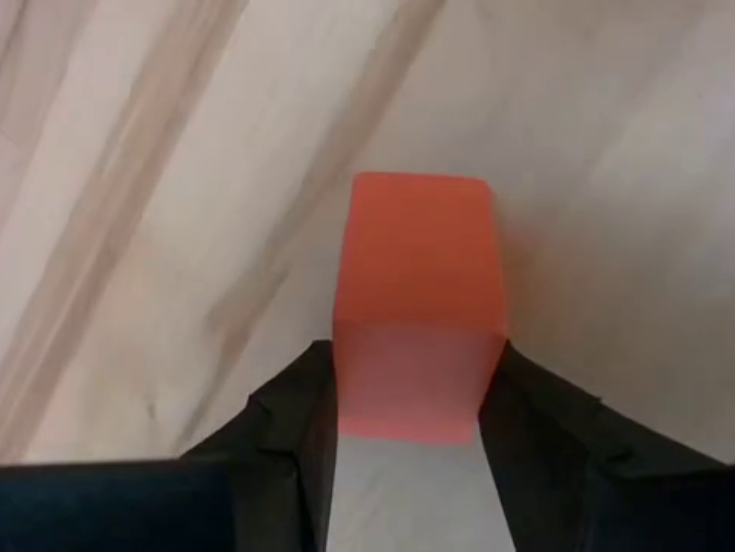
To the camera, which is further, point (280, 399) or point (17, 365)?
point (17, 365)

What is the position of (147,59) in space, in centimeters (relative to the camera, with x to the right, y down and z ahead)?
(-5.8, -5.7, 13.2)

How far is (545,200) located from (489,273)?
0.024 metres

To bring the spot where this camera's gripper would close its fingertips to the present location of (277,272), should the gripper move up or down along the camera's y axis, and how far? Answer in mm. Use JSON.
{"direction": "up", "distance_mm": 20}

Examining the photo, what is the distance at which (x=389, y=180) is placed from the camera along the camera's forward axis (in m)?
0.107

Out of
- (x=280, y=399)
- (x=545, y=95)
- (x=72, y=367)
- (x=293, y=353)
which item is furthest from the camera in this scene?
(x=72, y=367)

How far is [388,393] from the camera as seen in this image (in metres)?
0.097

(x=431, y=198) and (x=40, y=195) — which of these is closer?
(x=431, y=198)

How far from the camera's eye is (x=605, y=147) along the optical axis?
98 millimetres

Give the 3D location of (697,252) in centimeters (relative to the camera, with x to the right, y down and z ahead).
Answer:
(6.2, -0.4, 9.4)

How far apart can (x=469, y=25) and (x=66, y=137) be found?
115mm

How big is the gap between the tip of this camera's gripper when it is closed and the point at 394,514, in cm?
3.8

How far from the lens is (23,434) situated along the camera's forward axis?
0.510 feet

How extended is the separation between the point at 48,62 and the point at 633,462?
17.2 centimetres

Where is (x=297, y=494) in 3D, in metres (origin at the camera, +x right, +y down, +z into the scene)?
(-0.009, 0.029, 0.065)

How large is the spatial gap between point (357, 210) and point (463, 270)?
25 millimetres

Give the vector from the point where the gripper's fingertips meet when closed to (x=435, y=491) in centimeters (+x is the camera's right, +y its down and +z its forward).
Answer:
(0.5, 3.0, 0.4)

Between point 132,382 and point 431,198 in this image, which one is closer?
point 431,198

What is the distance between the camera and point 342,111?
115 mm

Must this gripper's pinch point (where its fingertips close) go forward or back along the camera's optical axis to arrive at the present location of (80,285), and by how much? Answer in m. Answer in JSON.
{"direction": "forward", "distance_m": 0.035}

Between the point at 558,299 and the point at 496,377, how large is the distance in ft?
0.076

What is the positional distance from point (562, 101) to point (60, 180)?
0.446 ft

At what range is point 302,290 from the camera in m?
0.121

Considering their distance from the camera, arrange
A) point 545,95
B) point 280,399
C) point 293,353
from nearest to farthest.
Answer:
point 280,399, point 545,95, point 293,353

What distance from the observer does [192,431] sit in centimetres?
13.4

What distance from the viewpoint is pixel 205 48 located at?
0.126m

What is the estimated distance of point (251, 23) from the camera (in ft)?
0.397
